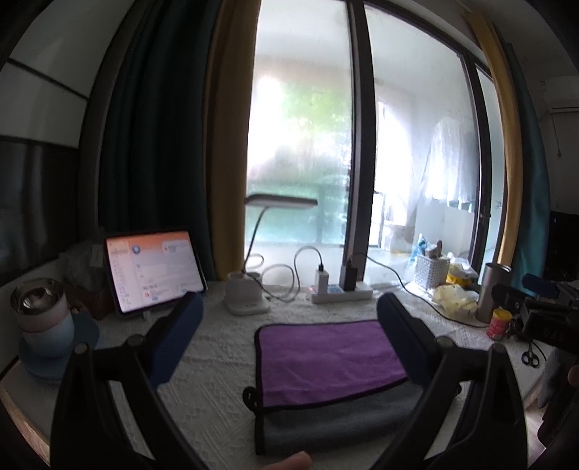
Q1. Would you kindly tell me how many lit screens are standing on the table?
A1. There is one lit screen on the table.

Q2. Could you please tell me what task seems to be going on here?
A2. Folding a cloth

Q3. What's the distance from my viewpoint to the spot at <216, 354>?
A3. Depth: 331 mm.

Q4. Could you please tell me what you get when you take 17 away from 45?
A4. Twenty-eight

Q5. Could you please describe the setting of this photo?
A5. It is an indoor room with a light-coloured table in front of tall, curtained windows.

